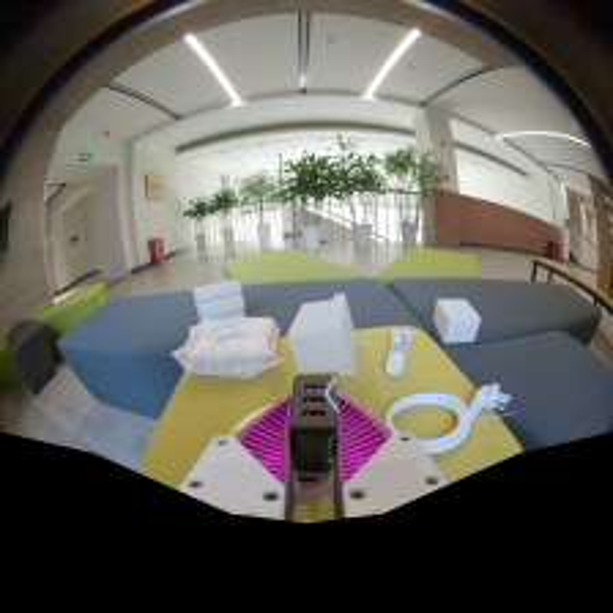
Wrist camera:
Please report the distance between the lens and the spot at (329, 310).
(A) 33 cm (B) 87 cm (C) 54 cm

(A)

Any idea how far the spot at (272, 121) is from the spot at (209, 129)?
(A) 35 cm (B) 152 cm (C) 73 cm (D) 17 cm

(B)

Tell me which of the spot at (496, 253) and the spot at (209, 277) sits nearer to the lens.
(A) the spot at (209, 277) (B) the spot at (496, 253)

(A)

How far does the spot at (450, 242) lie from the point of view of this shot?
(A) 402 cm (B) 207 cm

(A)

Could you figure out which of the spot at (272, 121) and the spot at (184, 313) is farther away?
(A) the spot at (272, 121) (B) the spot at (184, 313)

(A)

